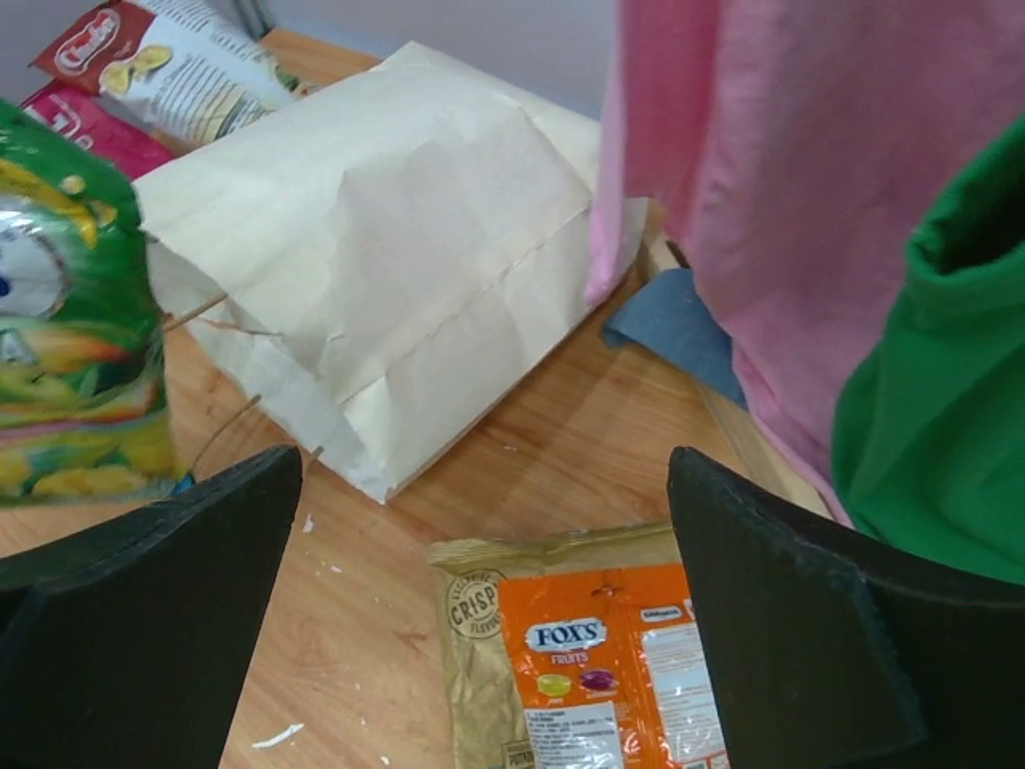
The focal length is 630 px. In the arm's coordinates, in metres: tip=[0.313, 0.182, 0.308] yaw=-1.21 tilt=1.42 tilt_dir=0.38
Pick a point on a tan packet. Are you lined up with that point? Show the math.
Tan packet: pixel (489, 729)
Where the gripper would land if it went straight down: (534, 632)
Gap right in the picture ≈ -0.030 m
Gap up in the picture ≈ -0.045 m
Picture right, in the arm's axes = (cos(yaw), sin(yaw)) = (cos(-1.21), sin(-1.21)) = (0.353, -0.936)
Picture up, in the arm's axes = (-sin(yaw), cos(yaw)) = (0.936, 0.353)
Move = gap right × picture right + gap up × picture up = -0.030 × (0.353, -0.936) + (-0.045) × (0.936, 0.353) = (-0.053, 0.012) m
New position = tip + move = (0.313, 0.182) + (-0.053, 0.012) = (0.260, 0.194) m
Length of the move = √((-0.053)² + 0.012²) = 0.054 m
Lined up (within 0.02 m)? 0.054 ≥ 0.02, so no
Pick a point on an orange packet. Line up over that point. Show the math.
Orange packet: pixel (602, 644)
Where the gripper would land if it went straight down: (534, 632)
Gap right in the picture ≈ 0.037 m
Gap up in the picture ≈ -0.006 m
Picture right, in the arm's axes = (cos(yaw), sin(yaw)) = (cos(-1.21), sin(-1.21)) = (0.353, -0.936)
Picture up, in the arm's axes = (-sin(yaw), cos(yaw)) = (0.936, 0.353)
Move = gap right × picture right + gap up × picture up = 0.037 × (0.353, -0.936) + (-0.006) × (0.936, 0.353) = (0.007, -0.037) m
New position = tip + move = (0.313, 0.182) + (0.007, -0.037) = (0.320, 0.145) m
Length of the move = √(0.007² + (-0.037)²) = 0.038 m
Already lined up (within 0.02 m)? 0.038 ≥ 0.02, so no
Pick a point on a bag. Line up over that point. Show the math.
Bag: pixel (84, 396)
Where the gripper would land if it went straight down: (534, 632)
Gap right in the picture ≈ -0.116 m
Gap up in the picture ≈ 0.027 m
Picture right, in the arm's axes = (cos(yaw), sin(yaw)) = (cos(-1.21), sin(-1.21)) = (0.353, -0.936)
Picture up, in the arm's axes = (-sin(yaw), cos(yaw)) = (0.936, 0.353)
Move = gap right × picture right + gap up × picture up = -0.116 × (0.353, -0.936) + 0.027 × (0.936, 0.353) = (-0.016, 0.118) m
New position = tip + move = (0.313, 0.182) + (-0.016, 0.118) = (0.297, 0.300) m
Length of the move = √((-0.016)² + 0.118²) = 0.119 m
Already lined up (within 0.02 m)? 0.119 ≥ 0.02, so no
